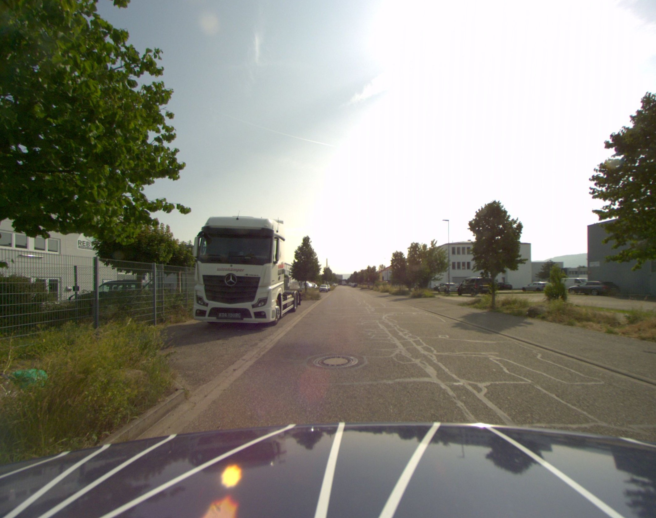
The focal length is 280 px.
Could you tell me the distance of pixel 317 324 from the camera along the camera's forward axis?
10.9 metres

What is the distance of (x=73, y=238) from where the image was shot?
11.0ft

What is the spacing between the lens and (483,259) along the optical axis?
571 inches

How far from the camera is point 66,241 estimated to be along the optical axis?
3.54m

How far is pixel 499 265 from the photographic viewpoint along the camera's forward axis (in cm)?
1386

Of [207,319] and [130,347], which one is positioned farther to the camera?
[207,319]

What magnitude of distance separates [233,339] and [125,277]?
739 centimetres

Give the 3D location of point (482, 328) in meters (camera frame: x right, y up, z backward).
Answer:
(5.62, -2.53, -9.74)

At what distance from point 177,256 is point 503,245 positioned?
1605cm

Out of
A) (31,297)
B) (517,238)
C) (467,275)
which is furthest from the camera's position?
(467,275)

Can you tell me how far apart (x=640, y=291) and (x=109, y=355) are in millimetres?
38784

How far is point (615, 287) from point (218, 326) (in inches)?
1409

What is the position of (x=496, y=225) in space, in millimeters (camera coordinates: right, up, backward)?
(8416, 1633, -13718)

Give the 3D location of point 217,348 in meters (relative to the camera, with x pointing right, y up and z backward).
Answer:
(-2.69, -2.22, -6.92)

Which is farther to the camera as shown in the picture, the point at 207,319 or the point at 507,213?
the point at 507,213

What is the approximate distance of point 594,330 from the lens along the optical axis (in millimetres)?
8018

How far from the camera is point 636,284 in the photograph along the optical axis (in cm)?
2521

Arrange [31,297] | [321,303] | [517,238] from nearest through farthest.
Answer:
[31,297] → [517,238] → [321,303]

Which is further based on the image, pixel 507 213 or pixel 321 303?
pixel 321 303

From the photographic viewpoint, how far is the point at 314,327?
10.1 m

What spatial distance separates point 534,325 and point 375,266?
61.0 metres

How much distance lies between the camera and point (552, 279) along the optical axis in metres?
15.6

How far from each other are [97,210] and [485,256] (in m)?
15.7
